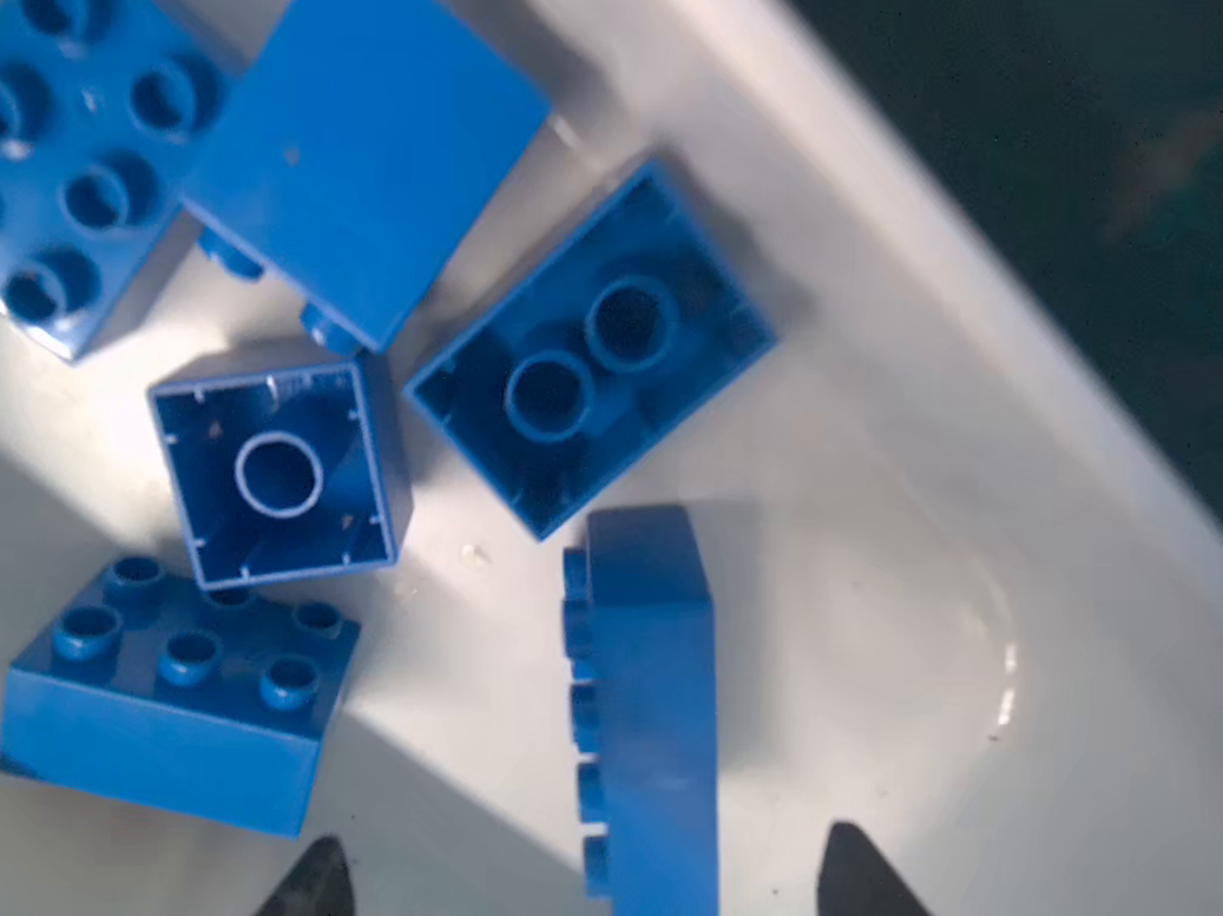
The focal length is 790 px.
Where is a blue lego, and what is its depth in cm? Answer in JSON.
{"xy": [175, 687], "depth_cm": 12.5}
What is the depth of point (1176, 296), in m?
0.144
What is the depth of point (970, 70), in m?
0.131
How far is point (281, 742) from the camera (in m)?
0.125
